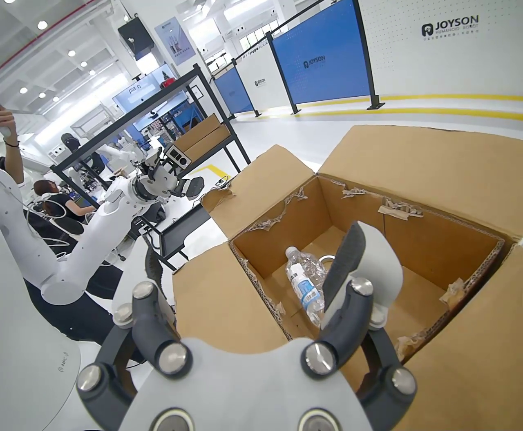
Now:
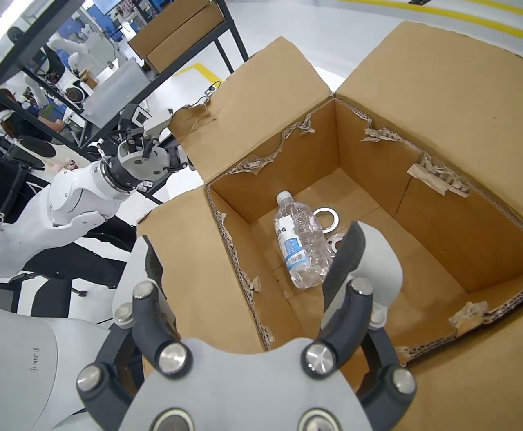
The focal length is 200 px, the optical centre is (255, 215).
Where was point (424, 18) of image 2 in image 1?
[378, 118]
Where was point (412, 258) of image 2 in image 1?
hidden
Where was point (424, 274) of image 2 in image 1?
hidden
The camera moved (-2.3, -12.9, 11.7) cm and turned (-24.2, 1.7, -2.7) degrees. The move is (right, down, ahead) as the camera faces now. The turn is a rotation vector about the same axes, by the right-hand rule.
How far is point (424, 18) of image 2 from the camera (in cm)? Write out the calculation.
Same point in image 1: (378, 118)
Lens distortion: too large to triangulate
Depth ≈ 125.7 cm
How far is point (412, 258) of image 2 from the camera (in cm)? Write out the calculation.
Same point in image 1: hidden, so can't triangulate
Depth ≈ 28.6 cm
